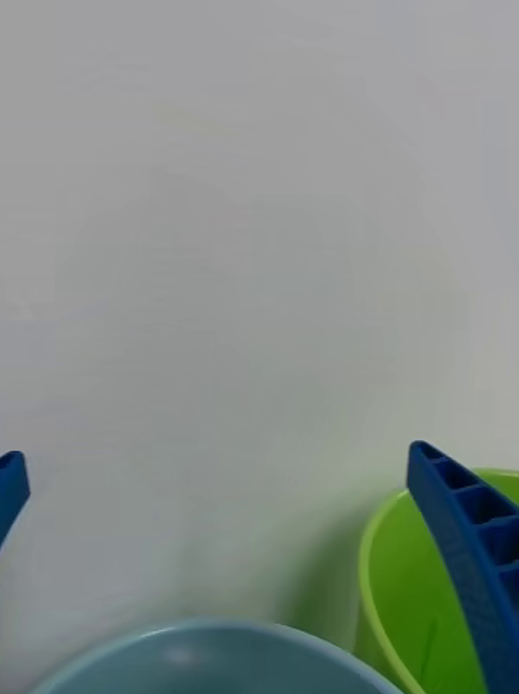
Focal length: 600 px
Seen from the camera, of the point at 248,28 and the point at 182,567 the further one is the point at 182,567.
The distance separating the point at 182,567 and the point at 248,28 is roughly 8.0 inches.
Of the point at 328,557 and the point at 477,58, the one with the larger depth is the point at 328,557.
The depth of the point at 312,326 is 9.4 inches.
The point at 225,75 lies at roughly 7.0 inches from the camera.
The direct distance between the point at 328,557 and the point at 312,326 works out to 5.2 inches.
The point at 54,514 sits 7.8 inches from the camera.
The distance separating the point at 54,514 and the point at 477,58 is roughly 9.2 inches.
